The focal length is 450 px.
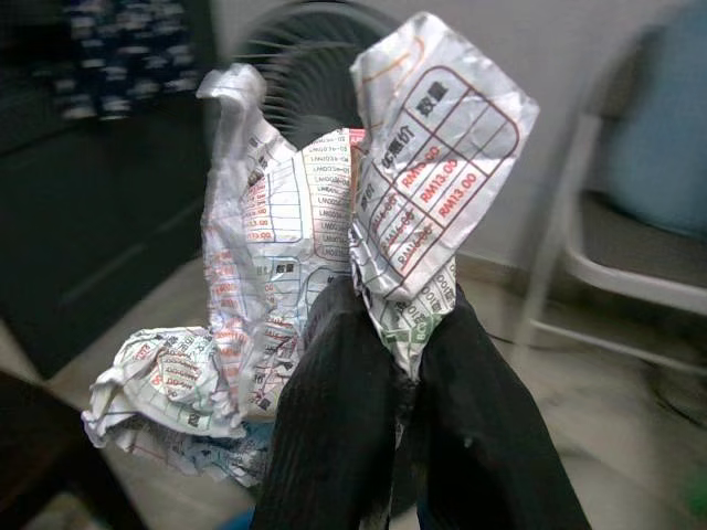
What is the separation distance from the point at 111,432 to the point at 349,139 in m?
0.085

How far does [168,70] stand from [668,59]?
39.01 inches

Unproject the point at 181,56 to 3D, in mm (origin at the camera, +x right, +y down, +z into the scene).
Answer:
(-372, -450, 981)

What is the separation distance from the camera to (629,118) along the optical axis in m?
0.864

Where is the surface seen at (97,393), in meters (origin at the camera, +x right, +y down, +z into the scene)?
(-0.057, 0.029, 0.100)

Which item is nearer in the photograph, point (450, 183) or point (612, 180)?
point (450, 183)

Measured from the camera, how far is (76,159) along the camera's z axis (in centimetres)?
91.7

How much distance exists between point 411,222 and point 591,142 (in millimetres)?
1023

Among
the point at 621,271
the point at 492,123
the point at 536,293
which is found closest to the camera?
the point at 492,123

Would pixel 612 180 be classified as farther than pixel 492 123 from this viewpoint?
Yes

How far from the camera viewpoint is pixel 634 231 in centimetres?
84.0

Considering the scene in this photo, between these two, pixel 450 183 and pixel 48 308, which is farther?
pixel 48 308

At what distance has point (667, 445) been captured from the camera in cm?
88.2

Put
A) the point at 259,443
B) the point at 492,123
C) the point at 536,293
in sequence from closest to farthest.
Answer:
the point at 492,123 < the point at 259,443 < the point at 536,293

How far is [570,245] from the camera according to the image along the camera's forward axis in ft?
2.640

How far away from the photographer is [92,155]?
3.094 ft

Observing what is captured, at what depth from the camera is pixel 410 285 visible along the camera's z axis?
2.45 inches

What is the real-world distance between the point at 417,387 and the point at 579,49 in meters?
1.071

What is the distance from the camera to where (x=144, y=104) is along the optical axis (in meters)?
0.950

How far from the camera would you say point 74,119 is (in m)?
0.898

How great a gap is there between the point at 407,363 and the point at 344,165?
0.052m

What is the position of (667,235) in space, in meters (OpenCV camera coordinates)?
(0.590, -0.050, 0.834)

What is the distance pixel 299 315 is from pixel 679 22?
3.391 feet
